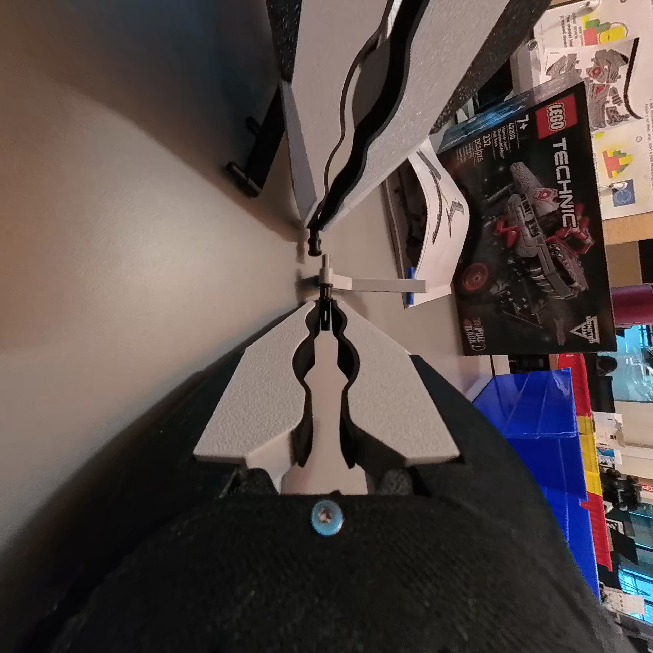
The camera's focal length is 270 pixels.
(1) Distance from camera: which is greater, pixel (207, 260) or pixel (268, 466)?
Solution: pixel (207, 260)
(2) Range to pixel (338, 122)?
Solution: roughly 4.0 inches
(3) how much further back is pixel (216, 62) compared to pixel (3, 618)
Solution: roughly 2.3 inches
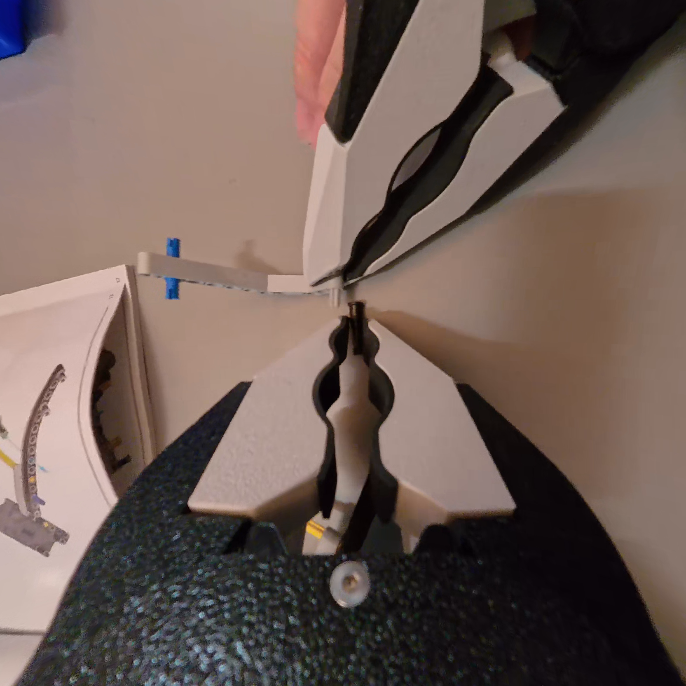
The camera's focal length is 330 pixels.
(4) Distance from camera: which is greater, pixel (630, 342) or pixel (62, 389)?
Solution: pixel (62, 389)
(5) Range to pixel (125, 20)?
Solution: roughly 7.6 inches
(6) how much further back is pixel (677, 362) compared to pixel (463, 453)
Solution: roughly 2.0 inches
